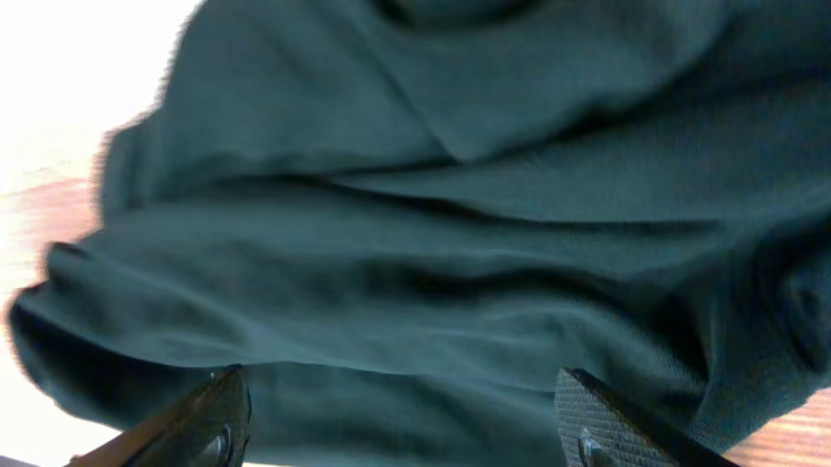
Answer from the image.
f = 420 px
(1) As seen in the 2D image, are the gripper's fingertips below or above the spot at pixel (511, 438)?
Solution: above
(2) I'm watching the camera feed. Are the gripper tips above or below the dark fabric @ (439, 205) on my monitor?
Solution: below
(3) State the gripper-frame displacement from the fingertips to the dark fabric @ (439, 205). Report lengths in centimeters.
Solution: 0.9 centimeters to the right, 2.3 centimeters up and 5.5 centimeters forward
